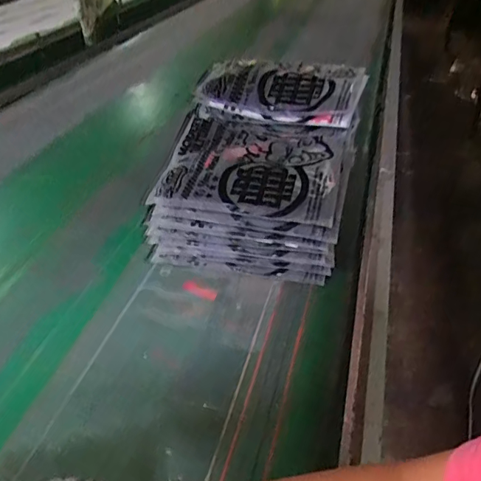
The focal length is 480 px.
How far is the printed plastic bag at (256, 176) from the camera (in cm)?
83.2
